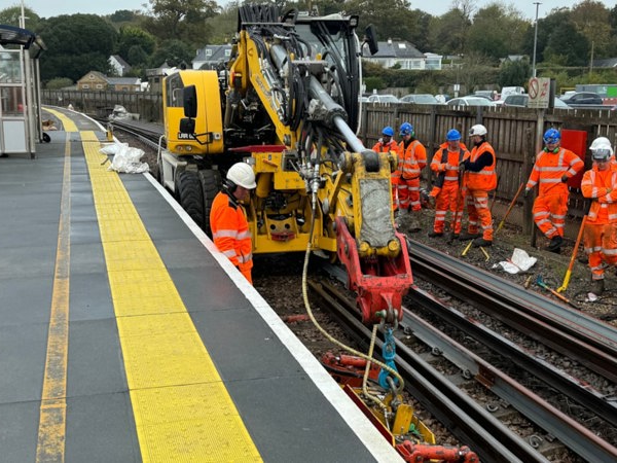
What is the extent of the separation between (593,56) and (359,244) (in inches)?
2928

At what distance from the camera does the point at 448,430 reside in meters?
6.09

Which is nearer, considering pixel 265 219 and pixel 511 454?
pixel 511 454

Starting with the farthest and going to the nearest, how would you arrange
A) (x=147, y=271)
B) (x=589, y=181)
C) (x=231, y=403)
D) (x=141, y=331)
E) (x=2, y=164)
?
(x=2, y=164) → (x=589, y=181) → (x=147, y=271) → (x=141, y=331) → (x=231, y=403)

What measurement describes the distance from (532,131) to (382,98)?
75.1 feet

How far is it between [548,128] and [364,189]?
286 inches

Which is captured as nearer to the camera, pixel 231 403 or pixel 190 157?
pixel 231 403

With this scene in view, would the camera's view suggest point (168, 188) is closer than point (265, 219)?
No

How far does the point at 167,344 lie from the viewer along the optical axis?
5129 millimetres

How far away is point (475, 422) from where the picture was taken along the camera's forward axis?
235 inches

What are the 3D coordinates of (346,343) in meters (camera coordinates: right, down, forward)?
(0.43, 1.28, 8.22)

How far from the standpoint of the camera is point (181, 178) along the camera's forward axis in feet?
37.9

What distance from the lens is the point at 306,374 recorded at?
463 cm

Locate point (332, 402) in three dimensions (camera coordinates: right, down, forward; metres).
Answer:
(0.14, 1.01, 4.24)

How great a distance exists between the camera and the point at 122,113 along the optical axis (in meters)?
48.6

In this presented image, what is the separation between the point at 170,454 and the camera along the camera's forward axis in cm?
366

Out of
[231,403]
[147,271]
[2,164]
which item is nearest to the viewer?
[231,403]

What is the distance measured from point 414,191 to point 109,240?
7294 millimetres

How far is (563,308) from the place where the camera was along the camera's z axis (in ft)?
28.6

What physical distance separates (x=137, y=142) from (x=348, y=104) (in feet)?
74.1

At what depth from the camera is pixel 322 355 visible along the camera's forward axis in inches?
301

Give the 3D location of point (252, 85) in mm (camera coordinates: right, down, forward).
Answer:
(-840, -2178, 10650)

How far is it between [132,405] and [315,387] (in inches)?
44.0
